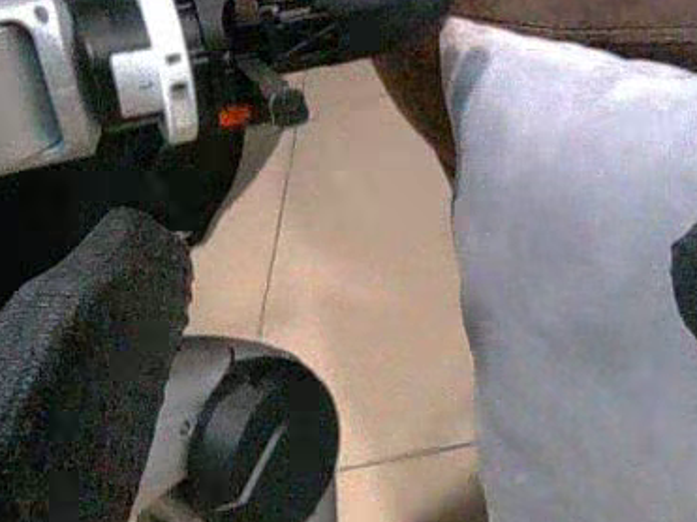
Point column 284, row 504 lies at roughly 35.4 cm from the camera.
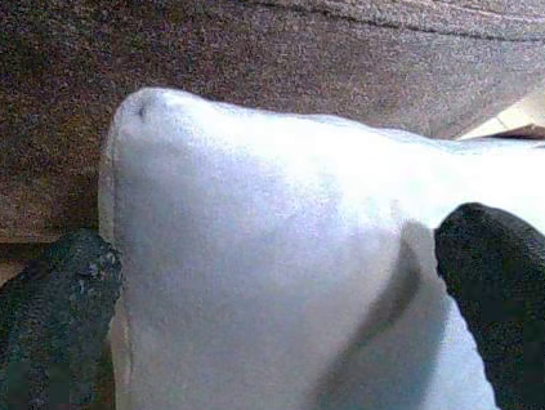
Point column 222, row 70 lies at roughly 12.2 cm from the camera.
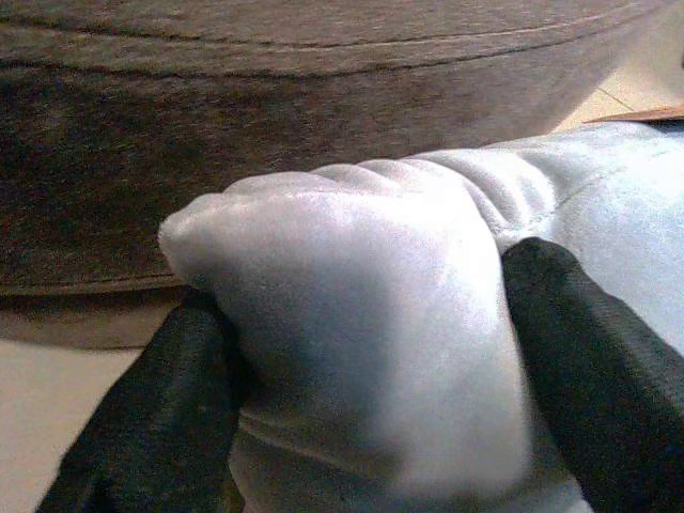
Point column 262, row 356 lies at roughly 7.2 cm from the camera.
